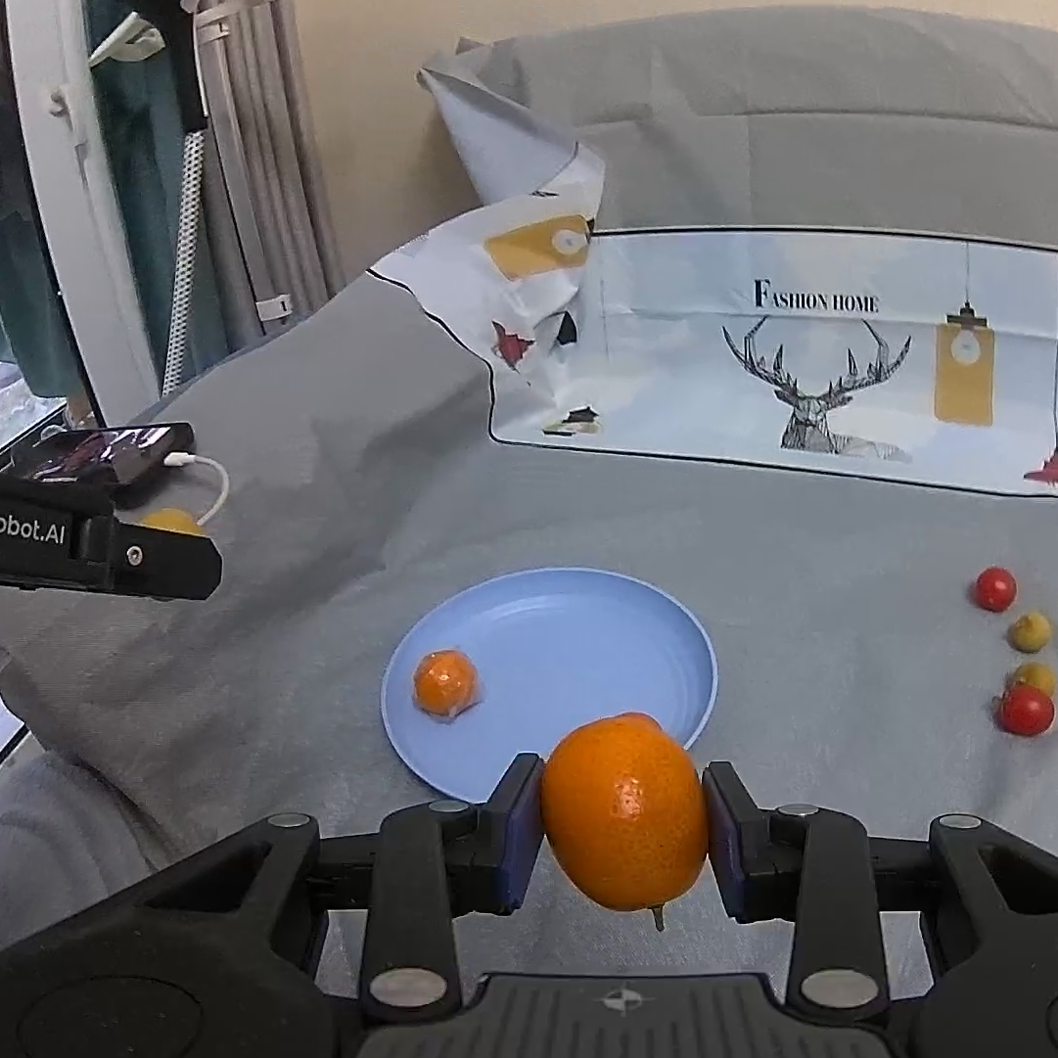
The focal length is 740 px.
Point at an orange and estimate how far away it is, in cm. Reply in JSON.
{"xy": [621, 811], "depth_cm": 12.1}
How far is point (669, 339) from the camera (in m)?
0.743
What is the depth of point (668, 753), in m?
0.132
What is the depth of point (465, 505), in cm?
61.7
